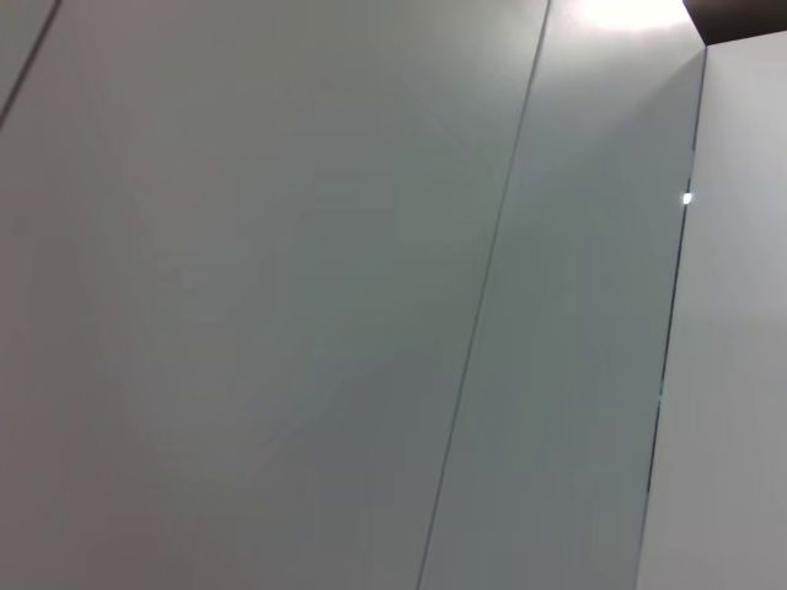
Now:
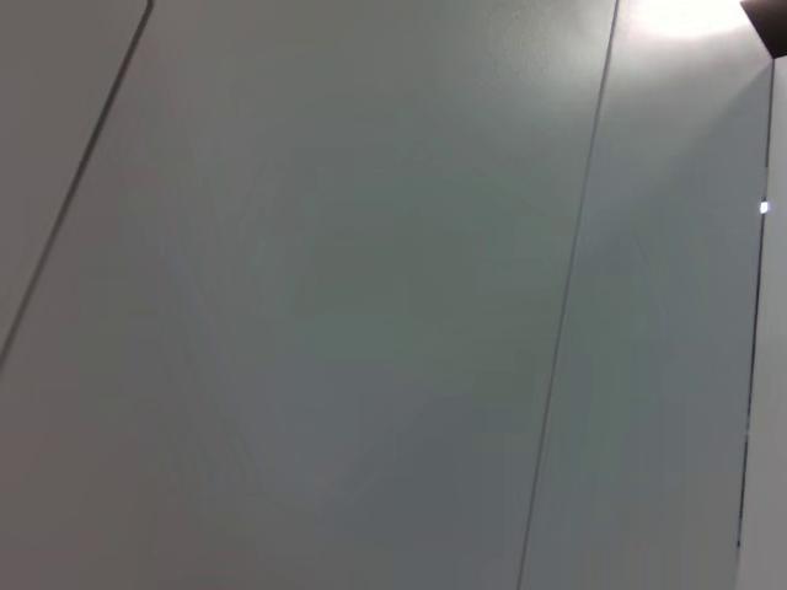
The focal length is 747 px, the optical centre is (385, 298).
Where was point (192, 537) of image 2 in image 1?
[109, 470]
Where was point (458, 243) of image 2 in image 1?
[385, 204]
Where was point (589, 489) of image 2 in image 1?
[504, 445]
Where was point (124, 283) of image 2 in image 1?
[46, 221]
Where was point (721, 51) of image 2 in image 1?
[655, 34]
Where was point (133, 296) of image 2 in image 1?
[55, 235]
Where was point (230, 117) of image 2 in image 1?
[159, 64]
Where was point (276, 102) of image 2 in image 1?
[206, 53]
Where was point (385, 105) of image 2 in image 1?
[317, 63]
